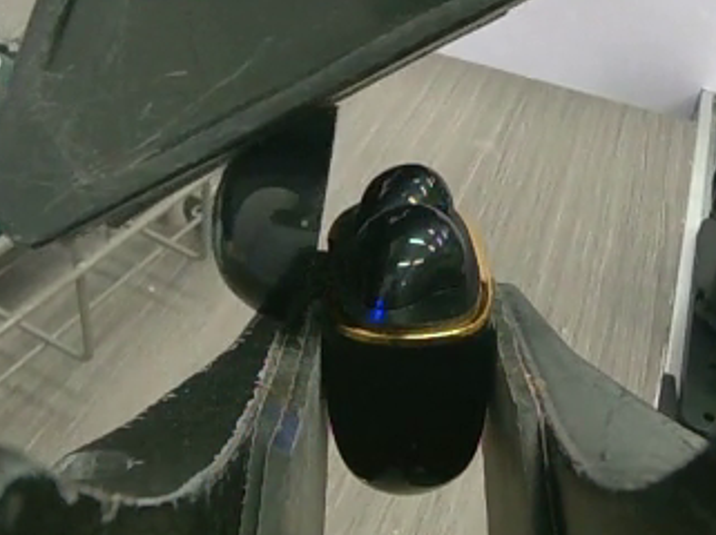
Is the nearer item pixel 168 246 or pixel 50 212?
pixel 50 212

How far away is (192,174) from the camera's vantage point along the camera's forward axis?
4.51 inches

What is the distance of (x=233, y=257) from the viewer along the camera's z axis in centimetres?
12.5

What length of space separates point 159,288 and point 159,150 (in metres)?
0.411

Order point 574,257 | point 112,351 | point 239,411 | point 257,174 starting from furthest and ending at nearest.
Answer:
point 574,257 > point 112,351 > point 257,174 > point 239,411

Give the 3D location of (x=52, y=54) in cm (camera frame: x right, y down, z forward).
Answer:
(-3.7, -2.6, 10.7)

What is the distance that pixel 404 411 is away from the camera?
122 mm

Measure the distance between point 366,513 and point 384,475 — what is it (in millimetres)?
293

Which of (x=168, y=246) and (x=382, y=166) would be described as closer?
(x=168, y=246)

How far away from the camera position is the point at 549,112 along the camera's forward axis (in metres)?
0.702

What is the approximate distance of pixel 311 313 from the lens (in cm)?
12.2

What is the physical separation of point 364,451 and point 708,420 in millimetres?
386

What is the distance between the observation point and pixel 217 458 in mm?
75

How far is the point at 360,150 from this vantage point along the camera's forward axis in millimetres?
637

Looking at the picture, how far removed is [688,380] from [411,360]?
1.317ft

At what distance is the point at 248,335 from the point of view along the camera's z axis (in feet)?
0.380

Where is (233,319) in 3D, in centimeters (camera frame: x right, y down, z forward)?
(-6.8, 2.8, 49.6)

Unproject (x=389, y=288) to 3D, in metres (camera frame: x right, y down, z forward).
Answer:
(0.004, 0.003, 0.116)

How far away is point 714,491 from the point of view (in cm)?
3.7

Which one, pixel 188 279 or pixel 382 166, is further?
pixel 382 166

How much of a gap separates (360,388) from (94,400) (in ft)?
1.164

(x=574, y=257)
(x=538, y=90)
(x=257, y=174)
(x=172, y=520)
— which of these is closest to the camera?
(x=172, y=520)

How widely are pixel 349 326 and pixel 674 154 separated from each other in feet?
2.018
